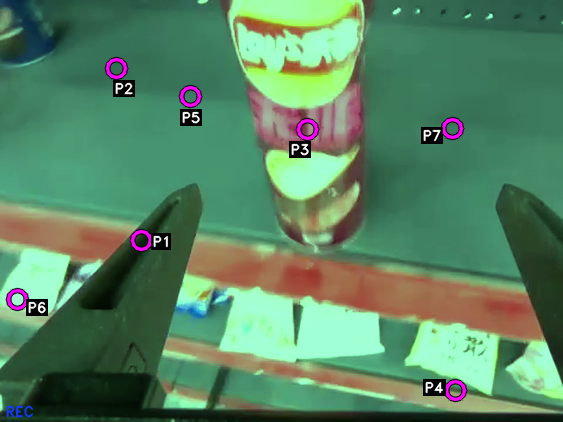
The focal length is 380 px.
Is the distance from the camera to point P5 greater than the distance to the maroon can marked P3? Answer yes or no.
Yes.
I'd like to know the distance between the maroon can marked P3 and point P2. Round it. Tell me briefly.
32 cm or so.
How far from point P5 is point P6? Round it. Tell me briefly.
Looks like 61 cm.
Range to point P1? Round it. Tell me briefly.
Estimated at 10 cm.
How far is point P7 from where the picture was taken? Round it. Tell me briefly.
Looks like 31 cm.
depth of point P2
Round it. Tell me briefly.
Approximately 41 cm.
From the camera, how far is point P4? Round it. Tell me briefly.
Looks like 57 cm.
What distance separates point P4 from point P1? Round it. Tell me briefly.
Approximately 62 cm.
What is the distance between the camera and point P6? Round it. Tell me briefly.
About 75 cm from the camera.
